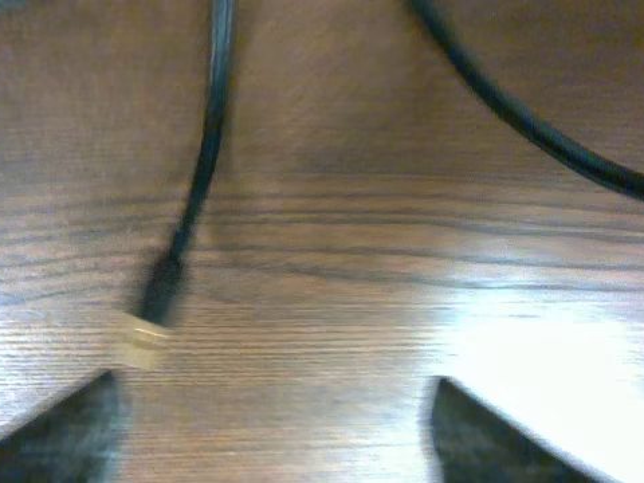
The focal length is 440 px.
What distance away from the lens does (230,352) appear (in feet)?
0.507

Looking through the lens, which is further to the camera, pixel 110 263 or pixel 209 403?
pixel 209 403

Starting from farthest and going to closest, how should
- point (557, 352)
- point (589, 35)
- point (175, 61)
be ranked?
1. point (557, 352)
2. point (589, 35)
3. point (175, 61)

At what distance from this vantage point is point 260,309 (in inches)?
5.98

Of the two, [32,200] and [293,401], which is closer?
[32,200]

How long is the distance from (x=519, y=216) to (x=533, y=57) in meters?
0.053

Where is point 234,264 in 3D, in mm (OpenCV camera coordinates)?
(-30, 8, 146)

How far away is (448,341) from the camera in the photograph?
0.556 ft

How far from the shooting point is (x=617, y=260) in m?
0.173

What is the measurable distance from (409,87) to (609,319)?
0.123 metres

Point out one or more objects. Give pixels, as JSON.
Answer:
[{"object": "thin black cables", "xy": [205, 149]}]

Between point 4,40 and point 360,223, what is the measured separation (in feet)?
0.392

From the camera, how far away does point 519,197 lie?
15.8cm

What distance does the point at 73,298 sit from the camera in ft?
0.455

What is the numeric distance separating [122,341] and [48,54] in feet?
0.307

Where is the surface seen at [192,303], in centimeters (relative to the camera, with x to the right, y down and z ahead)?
(-4.5, 2.1, 14.7)

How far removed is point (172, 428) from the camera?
0.159 m

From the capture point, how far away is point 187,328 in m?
0.149
